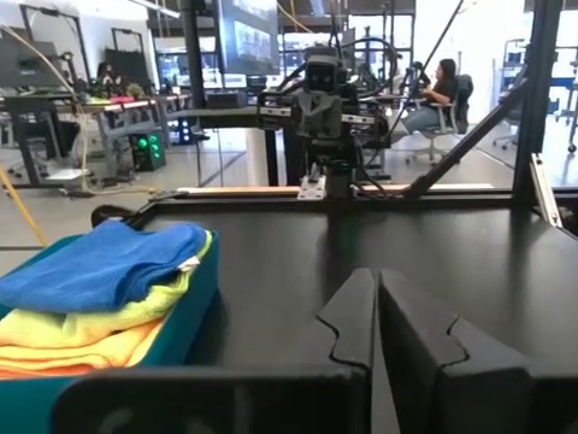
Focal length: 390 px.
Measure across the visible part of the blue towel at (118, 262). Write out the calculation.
Physical size ≈ 16.5 cm
Edges: (32, 309), (191, 224)
Size in pixels = √((191 - 32)² + (309 - 224)²) = 180 px
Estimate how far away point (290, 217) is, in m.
0.736
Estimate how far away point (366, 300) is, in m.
0.083
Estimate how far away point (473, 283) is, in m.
0.488
